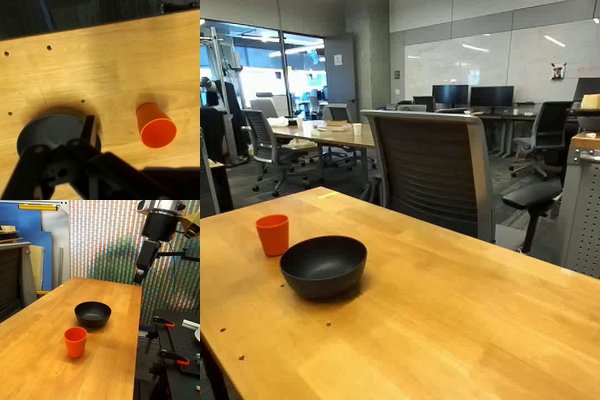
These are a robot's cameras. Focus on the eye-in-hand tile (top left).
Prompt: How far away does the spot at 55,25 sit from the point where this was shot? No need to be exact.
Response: about 1.15 m

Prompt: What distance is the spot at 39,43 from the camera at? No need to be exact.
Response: about 0.39 m

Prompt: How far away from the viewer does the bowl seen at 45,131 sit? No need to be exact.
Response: about 0.48 m

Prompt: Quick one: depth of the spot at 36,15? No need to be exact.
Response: about 1.13 m

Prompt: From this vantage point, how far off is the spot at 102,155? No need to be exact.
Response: about 0.10 m

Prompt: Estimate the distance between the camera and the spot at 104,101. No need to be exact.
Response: about 0.46 m

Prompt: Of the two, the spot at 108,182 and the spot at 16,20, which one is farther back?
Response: the spot at 16,20

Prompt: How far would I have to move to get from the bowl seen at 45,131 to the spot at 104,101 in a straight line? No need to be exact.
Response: about 0.15 m

